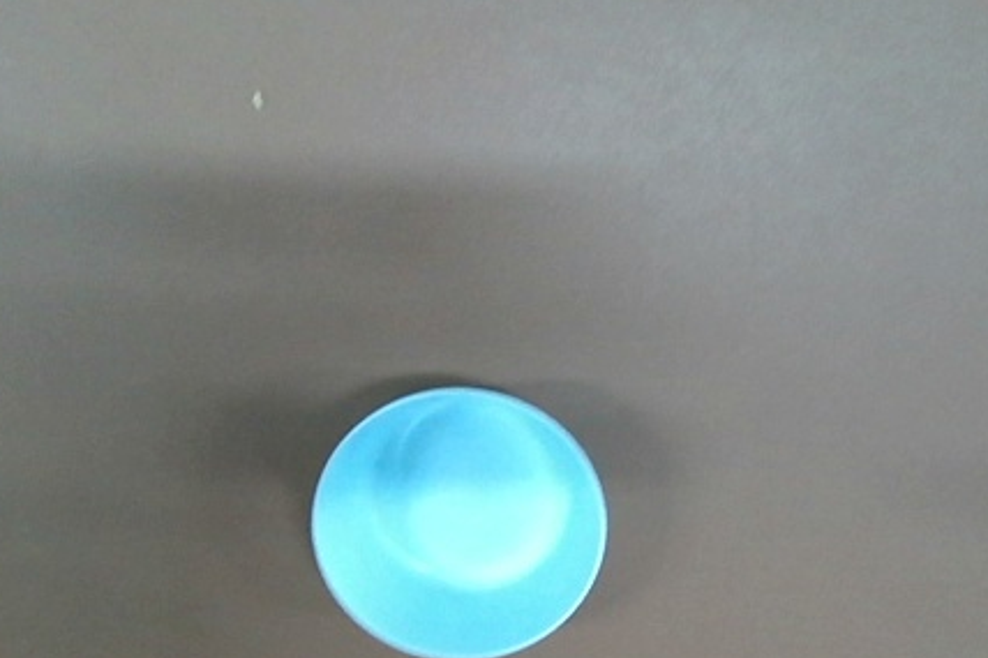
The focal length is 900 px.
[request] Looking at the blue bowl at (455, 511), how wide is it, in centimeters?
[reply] 11.8 cm
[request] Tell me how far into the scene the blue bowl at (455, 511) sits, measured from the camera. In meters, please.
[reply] 0.403 m
